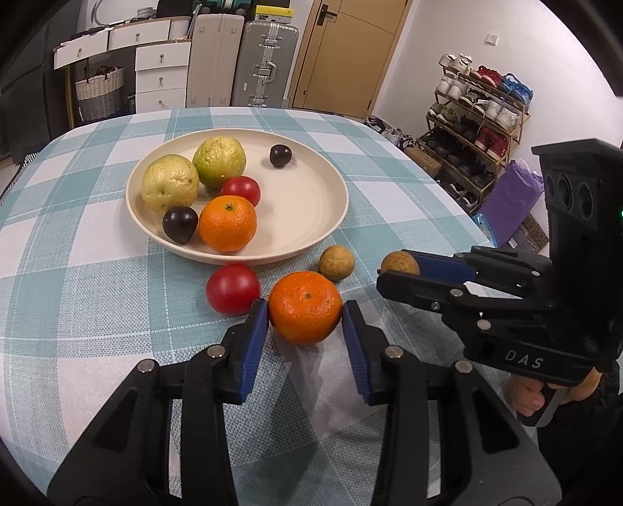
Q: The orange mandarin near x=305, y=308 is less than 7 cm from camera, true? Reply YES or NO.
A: NO
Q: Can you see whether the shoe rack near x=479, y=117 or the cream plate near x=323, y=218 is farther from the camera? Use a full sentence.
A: Looking at the shoe rack near x=479, y=117 and the cream plate near x=323, y=218, the one further back is the shoe rack.
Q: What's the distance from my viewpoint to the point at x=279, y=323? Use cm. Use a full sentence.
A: The camera depth at the point at x=279, y=323 is 12.0 cm.
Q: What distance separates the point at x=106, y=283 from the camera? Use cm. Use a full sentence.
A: The distance between the lens and the point at x=106, y=283 is 13.6 cm.
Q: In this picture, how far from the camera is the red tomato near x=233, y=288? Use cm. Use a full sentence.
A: The camera is separated from the red tomato near x=233, y=288 by 13.8 cm.
